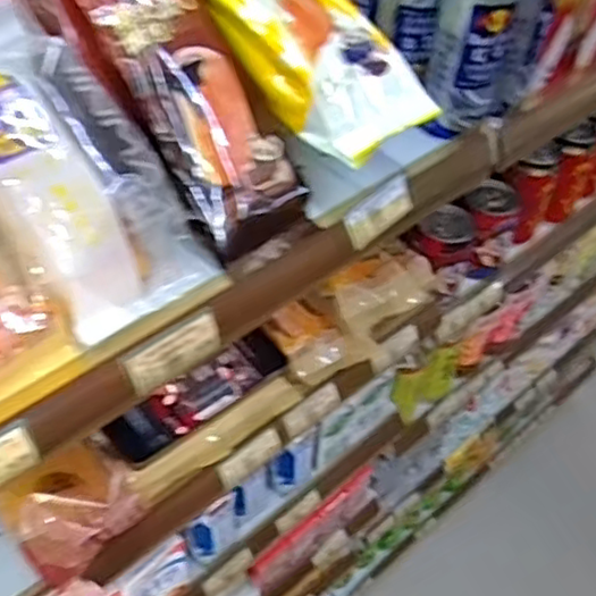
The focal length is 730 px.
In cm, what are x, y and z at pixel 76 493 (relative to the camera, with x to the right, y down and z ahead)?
(-15.7, 13.9, 51.3)

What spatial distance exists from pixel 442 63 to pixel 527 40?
0.069 metres

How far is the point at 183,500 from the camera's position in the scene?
0.574 metres

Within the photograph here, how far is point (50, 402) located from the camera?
0.392 metres

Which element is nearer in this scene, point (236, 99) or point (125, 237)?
point (125, 237)

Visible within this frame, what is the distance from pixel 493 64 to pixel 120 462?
0.395m

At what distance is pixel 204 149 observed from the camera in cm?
46.0

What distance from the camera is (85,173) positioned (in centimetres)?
39.2

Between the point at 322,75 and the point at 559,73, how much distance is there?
25.6 cm

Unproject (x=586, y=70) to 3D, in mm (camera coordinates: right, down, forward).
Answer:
(252, -197, 652)

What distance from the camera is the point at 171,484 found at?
548 mm

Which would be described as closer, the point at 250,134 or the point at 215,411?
the point at 250,134

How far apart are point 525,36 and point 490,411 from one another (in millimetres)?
869

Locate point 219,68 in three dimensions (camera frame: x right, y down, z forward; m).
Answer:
(-0.048, -0.141, 0.467)

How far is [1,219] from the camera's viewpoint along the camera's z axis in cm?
36.9

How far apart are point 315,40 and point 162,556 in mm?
449

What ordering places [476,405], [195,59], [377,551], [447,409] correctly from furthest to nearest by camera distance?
[377,551] > [476,405] > [447,409] > [195,59]

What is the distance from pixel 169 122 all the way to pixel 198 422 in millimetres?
235

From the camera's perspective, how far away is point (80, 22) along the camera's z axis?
1.498 ft

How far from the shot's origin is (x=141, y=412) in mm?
565

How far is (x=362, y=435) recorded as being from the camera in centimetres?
85.3

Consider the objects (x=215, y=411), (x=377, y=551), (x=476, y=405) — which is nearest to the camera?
(x=215, y=411)

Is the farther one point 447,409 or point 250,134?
point 447,409
